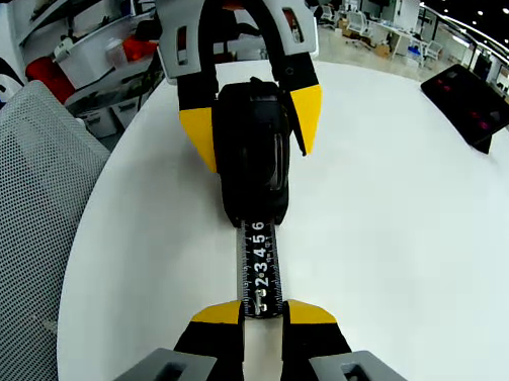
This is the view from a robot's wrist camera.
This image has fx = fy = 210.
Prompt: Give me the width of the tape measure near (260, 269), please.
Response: 2.3 cm

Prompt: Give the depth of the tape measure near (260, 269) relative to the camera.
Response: 13.0 cm

